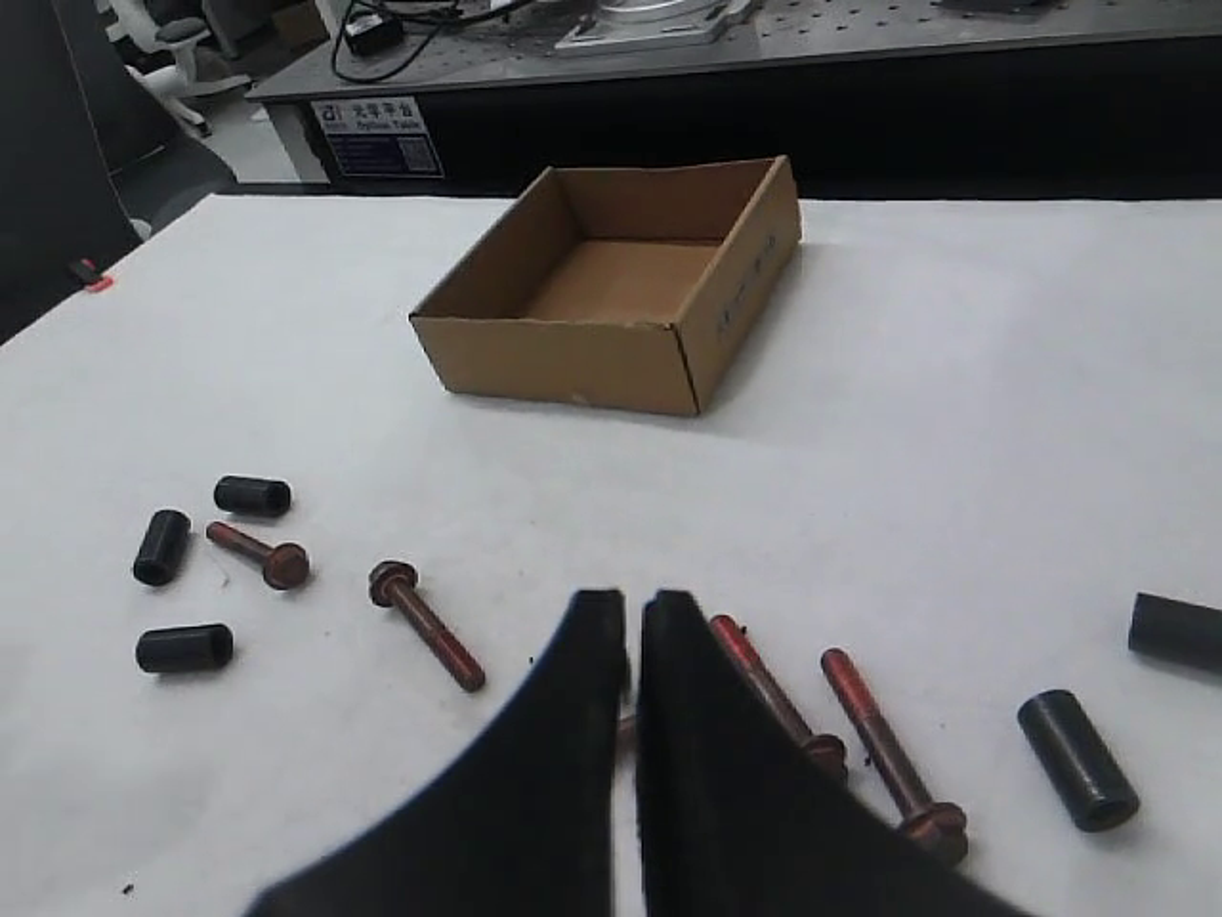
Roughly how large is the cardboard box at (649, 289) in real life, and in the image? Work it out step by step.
True size ≈ 17.7 cm
Edges: (425, 301), (774, 283)
Apparent size = √((774 - 425)² + (301 - 283)²) = 349 px
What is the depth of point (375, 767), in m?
0.330
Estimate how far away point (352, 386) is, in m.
0.524
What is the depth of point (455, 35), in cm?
79.0
